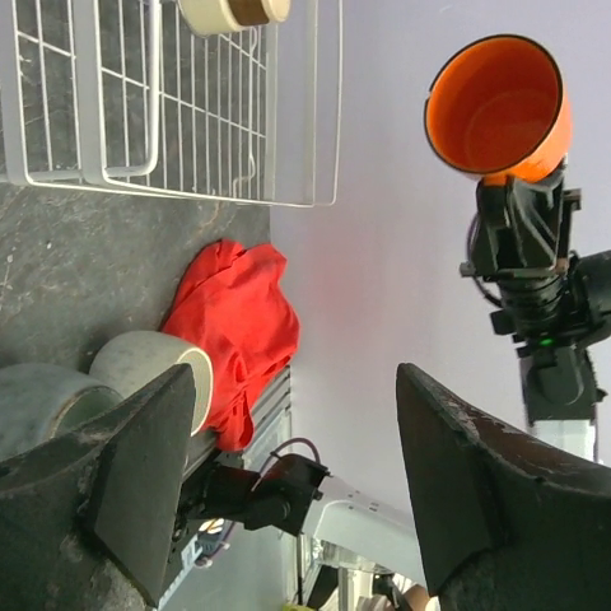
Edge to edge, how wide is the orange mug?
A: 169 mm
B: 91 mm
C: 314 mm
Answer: B
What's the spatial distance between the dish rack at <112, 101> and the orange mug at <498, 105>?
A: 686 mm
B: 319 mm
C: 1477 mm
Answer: B
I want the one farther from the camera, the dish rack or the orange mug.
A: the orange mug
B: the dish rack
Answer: B
